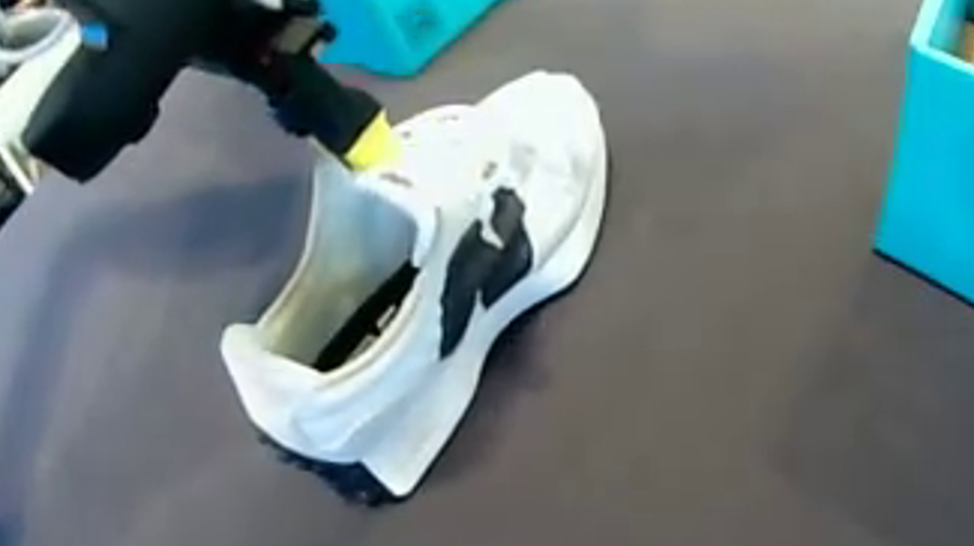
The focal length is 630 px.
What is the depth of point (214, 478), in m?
0.394
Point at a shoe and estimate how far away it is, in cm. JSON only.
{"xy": [430, 247], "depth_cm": 28.8}
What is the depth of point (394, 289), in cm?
35.7
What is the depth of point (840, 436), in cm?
26.6
